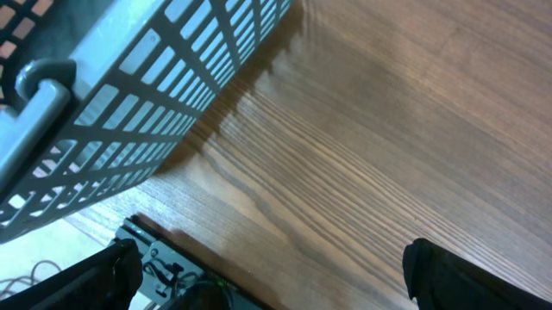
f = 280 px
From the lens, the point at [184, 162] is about 37.9cm away.
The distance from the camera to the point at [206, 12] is 17.2cm.
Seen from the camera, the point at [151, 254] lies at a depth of 34.9cm.
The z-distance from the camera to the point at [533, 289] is 36.4cm.
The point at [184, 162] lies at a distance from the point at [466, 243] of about 39.2cm.
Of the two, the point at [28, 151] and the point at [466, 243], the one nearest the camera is the point at [28, 151].
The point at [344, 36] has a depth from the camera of 37.7cm.
